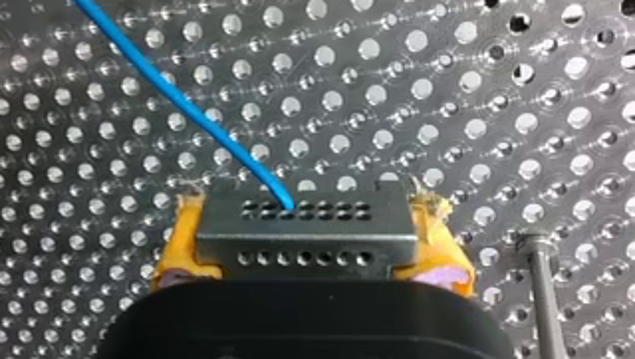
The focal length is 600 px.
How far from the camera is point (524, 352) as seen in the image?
0.293m

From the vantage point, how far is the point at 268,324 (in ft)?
0.265

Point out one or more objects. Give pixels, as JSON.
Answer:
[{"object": "blue cable", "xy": [153, 78]}, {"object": "grey metal connector", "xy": [322, 211]}]

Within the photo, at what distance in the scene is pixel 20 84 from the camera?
0.308 metres

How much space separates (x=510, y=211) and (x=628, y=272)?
0.186 ft

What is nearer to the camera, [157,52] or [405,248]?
[405,248]

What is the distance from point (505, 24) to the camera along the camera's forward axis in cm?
24.2

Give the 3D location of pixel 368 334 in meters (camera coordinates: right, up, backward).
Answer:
(0.007, -0.021, -0.079)

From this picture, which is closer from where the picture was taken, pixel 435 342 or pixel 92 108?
pixel 435 342

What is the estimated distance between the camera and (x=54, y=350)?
14.47 inches

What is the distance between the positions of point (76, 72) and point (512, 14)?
20.9 centimetres

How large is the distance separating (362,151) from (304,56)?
0.165ft

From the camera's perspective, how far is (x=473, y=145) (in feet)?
0.858

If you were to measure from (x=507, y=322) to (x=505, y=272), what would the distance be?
0.026m

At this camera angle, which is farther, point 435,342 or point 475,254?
point 475,254

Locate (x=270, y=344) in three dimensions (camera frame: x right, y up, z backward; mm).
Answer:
(-6, -22, -78)

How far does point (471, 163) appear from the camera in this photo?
26.4cm

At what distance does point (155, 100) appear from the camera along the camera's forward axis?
29.5cm
